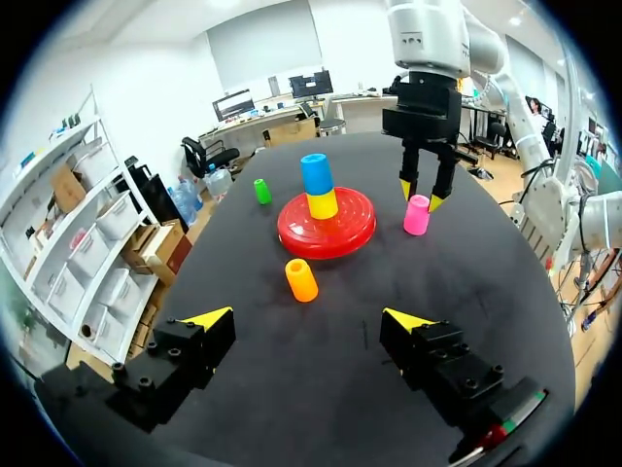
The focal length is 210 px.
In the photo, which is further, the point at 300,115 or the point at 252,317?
the point at 300,115

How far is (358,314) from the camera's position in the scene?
23.0 centimetres

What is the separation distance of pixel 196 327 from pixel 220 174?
2243 millimetres

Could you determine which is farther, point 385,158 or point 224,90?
point 224,90

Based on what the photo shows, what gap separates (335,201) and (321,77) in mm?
2594

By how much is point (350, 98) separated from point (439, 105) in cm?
260.2

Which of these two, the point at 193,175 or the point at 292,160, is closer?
the point at 292,160

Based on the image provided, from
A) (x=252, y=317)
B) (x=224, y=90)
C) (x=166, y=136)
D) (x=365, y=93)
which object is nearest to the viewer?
(x=252, y=317)

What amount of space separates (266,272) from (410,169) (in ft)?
0.876

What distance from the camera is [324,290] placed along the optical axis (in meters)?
0.267

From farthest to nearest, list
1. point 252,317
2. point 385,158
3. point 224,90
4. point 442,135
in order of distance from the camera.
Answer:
point 224,90, point 385,158, point 252,317, point 442,135

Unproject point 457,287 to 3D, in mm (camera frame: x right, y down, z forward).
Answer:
(181, 64, 220)

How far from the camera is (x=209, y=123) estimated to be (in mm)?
2541

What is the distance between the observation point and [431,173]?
0.459 m

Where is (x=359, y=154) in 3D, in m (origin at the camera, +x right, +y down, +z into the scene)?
(0.134, -0.286, 0.645)

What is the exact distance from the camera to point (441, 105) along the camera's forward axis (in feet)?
0.498

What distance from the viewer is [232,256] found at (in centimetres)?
36.1

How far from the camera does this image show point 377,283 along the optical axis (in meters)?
0.258

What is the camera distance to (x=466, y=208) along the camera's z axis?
1.090 ft

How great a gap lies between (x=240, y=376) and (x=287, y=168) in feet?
2.016

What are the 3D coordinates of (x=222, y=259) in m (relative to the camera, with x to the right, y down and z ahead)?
(-0.187, 0.040, 0.360)

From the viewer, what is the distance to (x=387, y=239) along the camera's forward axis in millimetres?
315

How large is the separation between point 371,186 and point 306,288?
1.025 ft
